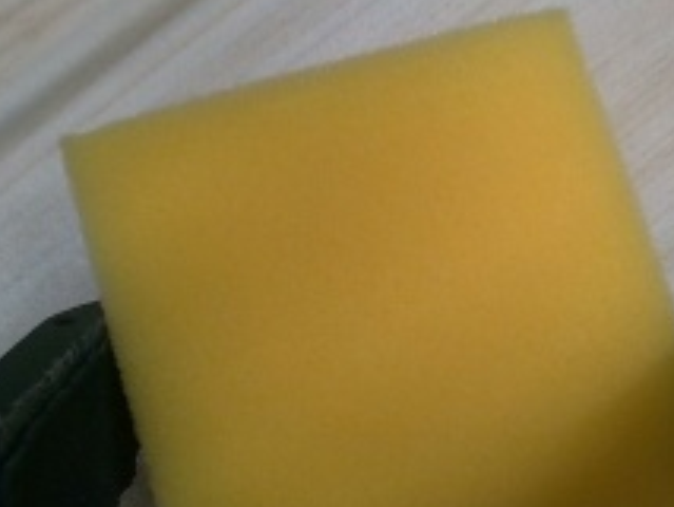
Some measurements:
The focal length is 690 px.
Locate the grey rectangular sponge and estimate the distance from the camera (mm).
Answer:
I'd need a view that shows the grey rectangular sponge, and this one doesn't.
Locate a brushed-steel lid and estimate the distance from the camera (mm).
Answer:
I can't answer that: there isn't a brushed-steel lid in the photo.
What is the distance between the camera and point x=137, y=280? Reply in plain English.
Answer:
The estimated depth of point x=137, y=280 from the camera is 78 millimetres.
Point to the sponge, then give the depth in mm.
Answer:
x=393, y=337, 77 millimetres
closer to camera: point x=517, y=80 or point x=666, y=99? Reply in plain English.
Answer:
Between point x=517, y=80 and point x=666, y=99, the one closer to the camera is point x=517, y=80.
